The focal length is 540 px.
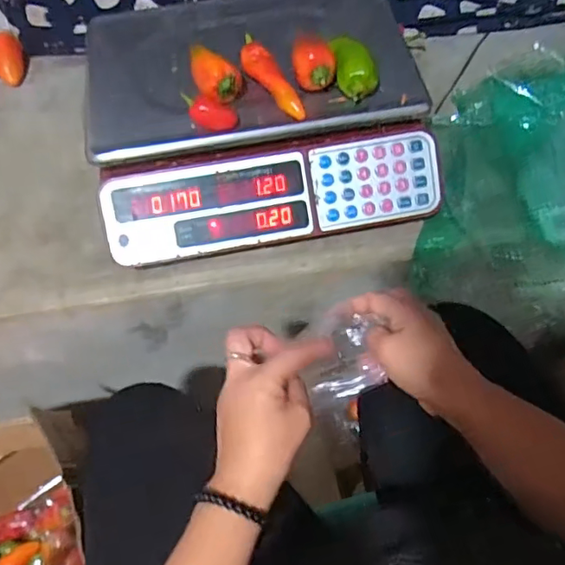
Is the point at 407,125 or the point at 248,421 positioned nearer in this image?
the point at 248,421

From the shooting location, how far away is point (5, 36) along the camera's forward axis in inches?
28.48

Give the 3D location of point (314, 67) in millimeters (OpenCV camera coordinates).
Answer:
(31, -208, 528)

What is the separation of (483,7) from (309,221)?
1.481 feet

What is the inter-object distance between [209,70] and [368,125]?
0.17 meters

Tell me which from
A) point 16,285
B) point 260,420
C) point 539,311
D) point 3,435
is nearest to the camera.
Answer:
point 260,420

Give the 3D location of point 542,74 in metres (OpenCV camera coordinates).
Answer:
(0.304, -0.242, 0.634)

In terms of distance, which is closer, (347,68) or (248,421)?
(248,421)

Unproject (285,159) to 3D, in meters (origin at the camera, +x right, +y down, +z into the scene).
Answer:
(0.003, -0.124, 0.548)

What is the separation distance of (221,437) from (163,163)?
28.5cm

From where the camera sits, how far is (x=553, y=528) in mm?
356

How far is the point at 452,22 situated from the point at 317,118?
35.2 cm

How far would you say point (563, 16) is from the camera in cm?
77.5

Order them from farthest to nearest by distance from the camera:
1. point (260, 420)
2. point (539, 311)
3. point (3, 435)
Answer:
1. point (3, 435)
2. point (539, 311)
3. point (260, 420)

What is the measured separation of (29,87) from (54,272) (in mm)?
324

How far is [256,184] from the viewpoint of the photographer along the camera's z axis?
55.0 centimetres

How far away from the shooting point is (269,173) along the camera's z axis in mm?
549

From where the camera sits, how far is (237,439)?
391 mm

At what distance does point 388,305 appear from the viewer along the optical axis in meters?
0.45

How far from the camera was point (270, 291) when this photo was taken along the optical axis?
0.60 meters

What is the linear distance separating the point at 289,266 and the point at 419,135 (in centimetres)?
19.0

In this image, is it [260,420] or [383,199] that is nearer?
[260,420]

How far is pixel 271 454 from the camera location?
377 mm
